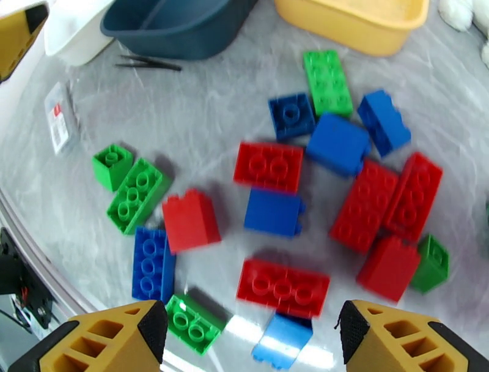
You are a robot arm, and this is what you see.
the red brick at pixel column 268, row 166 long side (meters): 0.05
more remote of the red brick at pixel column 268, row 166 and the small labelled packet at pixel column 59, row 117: small labelled packet
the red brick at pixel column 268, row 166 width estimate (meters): 0.03
